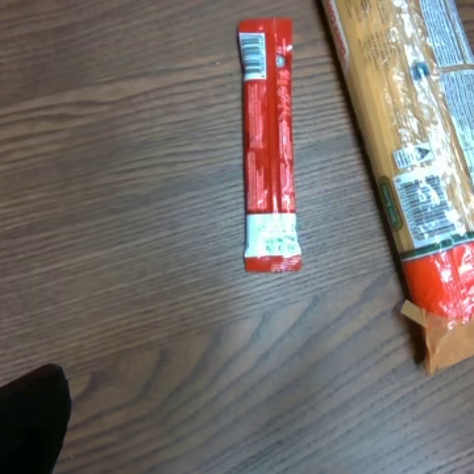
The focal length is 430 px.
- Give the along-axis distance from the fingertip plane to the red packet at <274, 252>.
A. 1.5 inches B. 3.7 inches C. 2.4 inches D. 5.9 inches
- D
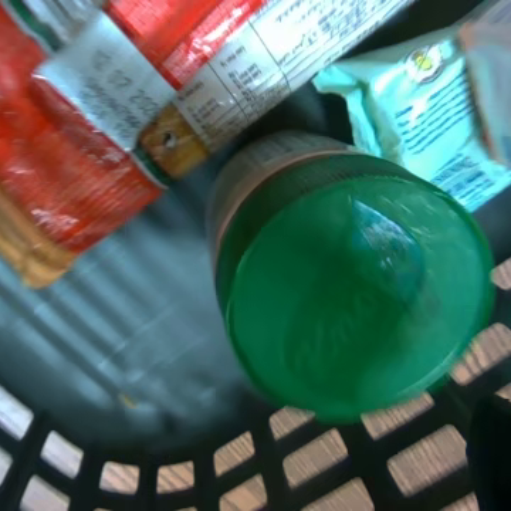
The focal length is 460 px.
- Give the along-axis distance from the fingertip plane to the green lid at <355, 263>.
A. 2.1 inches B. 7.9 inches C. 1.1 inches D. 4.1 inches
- C
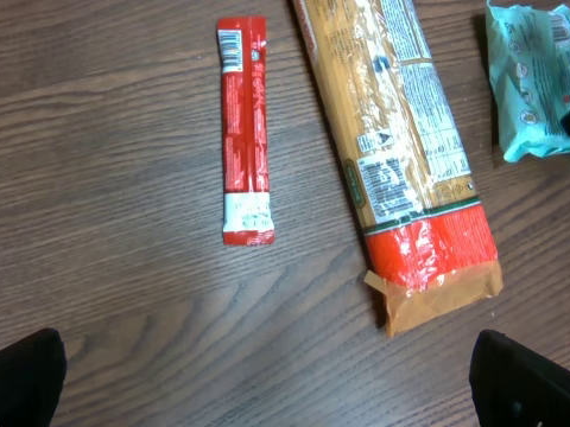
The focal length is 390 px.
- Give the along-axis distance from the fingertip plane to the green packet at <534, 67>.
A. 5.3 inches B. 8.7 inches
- B
